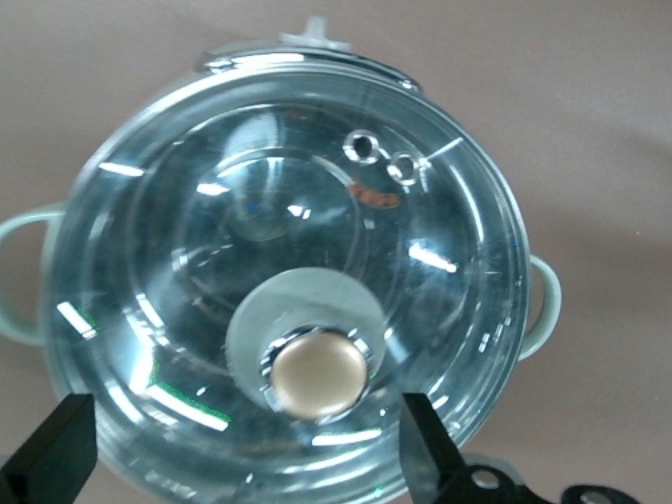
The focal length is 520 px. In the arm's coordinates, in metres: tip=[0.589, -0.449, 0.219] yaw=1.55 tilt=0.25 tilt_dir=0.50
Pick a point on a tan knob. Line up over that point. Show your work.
Tan knob: at (320, 372)
Where the gripper would land: (241, 334)
Offset right in the picture ≈ 0.028 m
Offset up in the picture ≈ -0.008 m
Picture right, in the arm's axes = (cos(yaw), sin(yaw)) = (cos(1.55), sin(1.55)) = (0.021, 1.000)
Picture up, in the arm's axes = (-sin(yaw), cos(yaw)) = (-1.000, 0.021)
Move = offset right × picture right + offset up × picture up = 0.028 × (0.021, 1.000) + (-0.008) × (-1.000, 0.021) = (0.009, 0.028) m
New position = tip + move = (0.589, -0.449) + (0.009, 0.028) = (0.598, -0.421) m
Length of the move = √(0.009² + 0.028²) = 0.029 m
Already lined up (within 0.02 m)? 0.029 ≥ 0.02, so no
